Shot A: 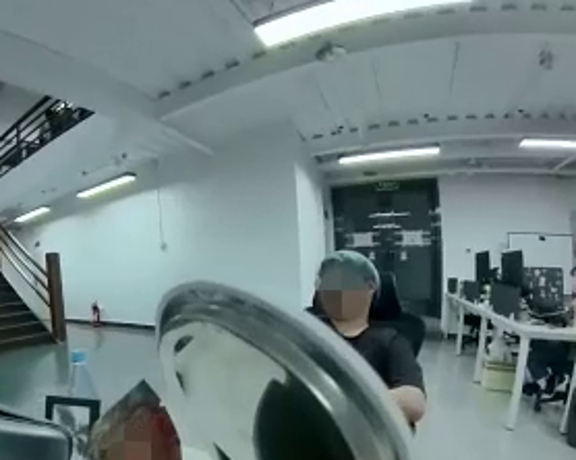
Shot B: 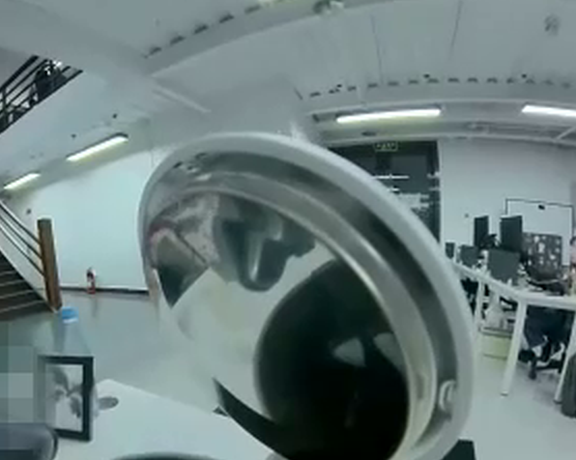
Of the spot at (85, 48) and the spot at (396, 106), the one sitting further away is the spot at (396, 106).
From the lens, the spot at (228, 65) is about 3.4 metres away.
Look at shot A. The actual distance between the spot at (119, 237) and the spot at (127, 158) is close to 1.2 metres.
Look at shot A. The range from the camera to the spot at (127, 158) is 4.2 metres.
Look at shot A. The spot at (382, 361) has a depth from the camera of 1.0 metres.
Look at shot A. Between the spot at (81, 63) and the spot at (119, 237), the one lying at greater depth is the spot at (119, 237).
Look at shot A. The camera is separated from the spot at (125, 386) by 2.4 metres.
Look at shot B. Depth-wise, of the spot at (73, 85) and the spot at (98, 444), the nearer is the spot at (98, 444).
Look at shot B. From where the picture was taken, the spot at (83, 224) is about 4.6 metres away.
